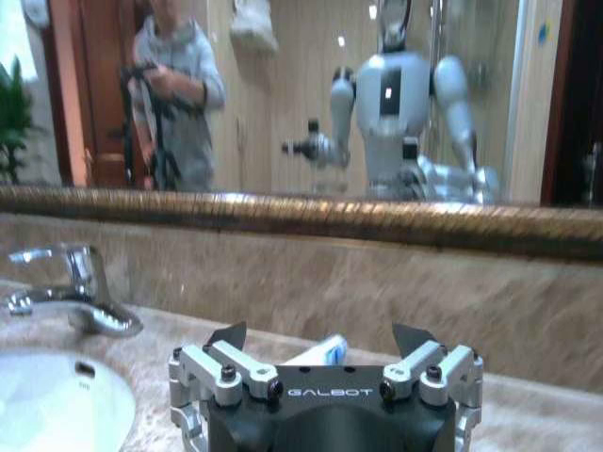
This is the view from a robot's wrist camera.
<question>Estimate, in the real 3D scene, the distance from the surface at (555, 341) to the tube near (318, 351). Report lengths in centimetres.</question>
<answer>Around 30.0 cm.</answer>
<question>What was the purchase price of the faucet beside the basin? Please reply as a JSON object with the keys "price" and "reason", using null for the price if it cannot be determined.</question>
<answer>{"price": null, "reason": "The purchase price of the faucet cannot be determined from the photo."}</answer>
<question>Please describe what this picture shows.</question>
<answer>The picture shows a robotic gripper in front of a stone-patterned washroom counter with a basin and a faucet, beneath a mirror that reflects a robot and a person in a light-coloured hooded top.</answer>
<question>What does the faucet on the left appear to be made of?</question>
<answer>The faucet appears to be made of shiny, chrome-finished metal.</answer>
